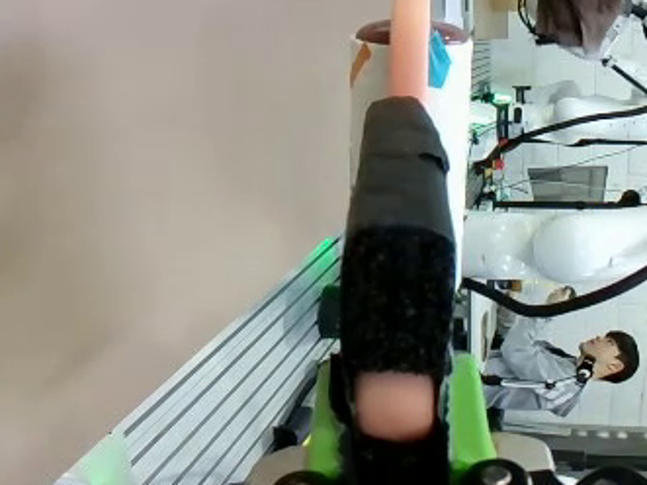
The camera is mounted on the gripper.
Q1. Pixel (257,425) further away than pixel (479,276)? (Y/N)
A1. N

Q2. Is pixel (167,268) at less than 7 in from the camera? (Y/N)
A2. N

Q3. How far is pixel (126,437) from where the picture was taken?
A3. Depth: 21.5 in.

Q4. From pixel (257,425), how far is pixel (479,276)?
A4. Straight line: 19.1 in.

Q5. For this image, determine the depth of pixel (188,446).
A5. I'd say 25.9 in.

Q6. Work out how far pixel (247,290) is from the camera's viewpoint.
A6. That's 18.0 in.

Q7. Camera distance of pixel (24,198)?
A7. Close to 10.3 in.

